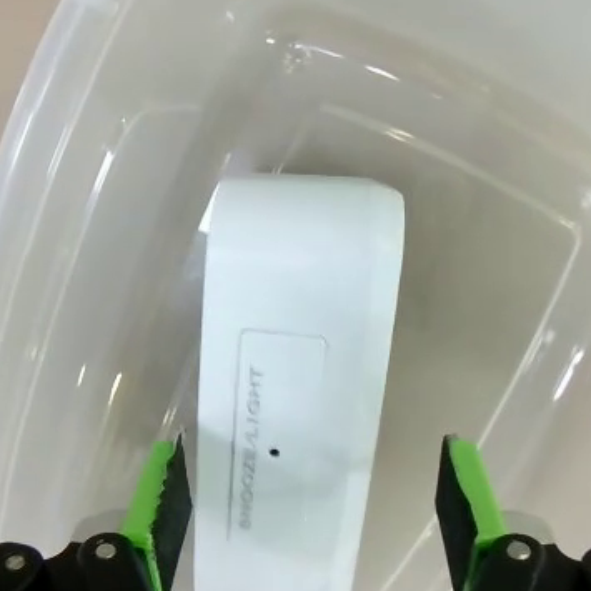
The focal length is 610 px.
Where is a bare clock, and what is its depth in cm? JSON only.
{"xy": [288, 400], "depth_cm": 15.1}
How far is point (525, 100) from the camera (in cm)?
18.6
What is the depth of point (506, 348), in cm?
21.9
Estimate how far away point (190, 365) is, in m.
0.226
